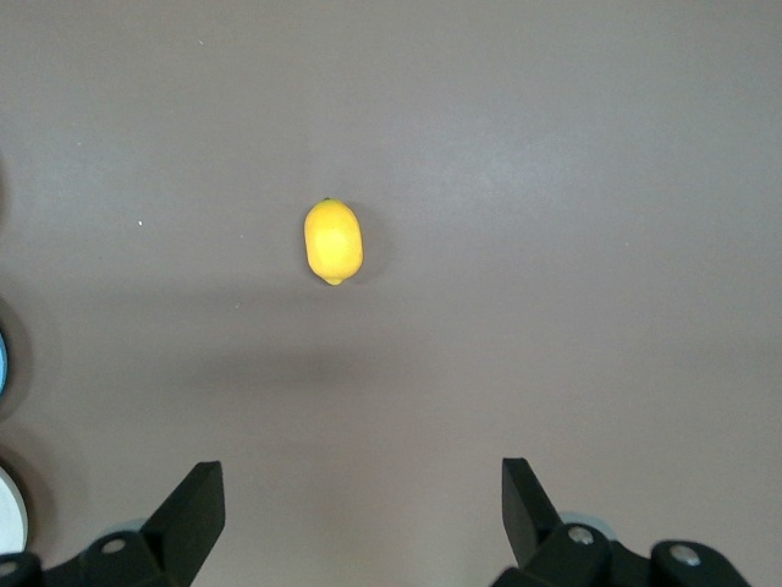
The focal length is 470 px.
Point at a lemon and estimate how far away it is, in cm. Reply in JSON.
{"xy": [332, 232], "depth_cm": 48.2}
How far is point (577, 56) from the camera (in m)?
0.510
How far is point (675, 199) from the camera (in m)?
0.532
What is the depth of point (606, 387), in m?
0.568
